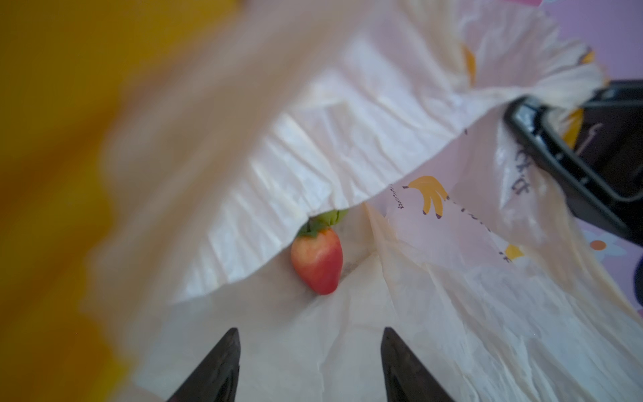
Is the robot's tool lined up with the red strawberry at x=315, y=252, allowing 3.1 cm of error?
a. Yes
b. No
b.
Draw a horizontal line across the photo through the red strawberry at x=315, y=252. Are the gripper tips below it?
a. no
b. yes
b.
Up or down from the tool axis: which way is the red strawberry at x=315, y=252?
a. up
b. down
b.
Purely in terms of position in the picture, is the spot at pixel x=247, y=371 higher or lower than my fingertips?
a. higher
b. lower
b.
